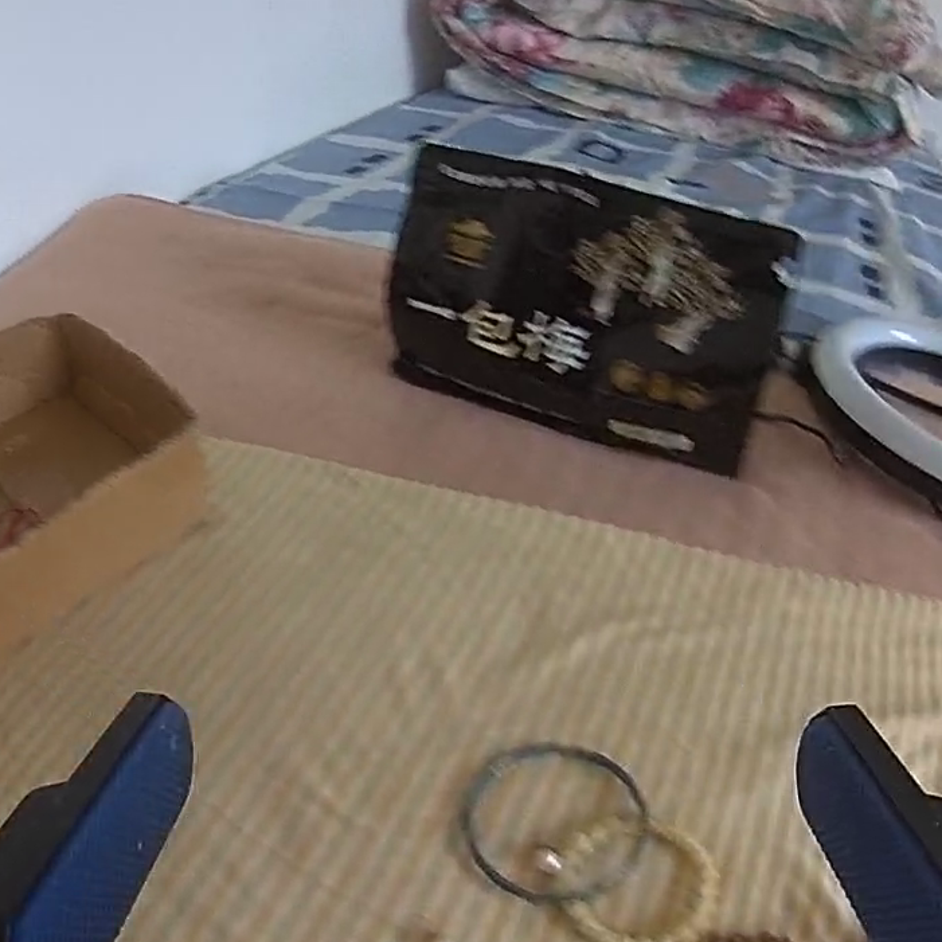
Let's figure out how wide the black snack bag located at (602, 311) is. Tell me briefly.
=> Best guess: 14.6 centimetres.
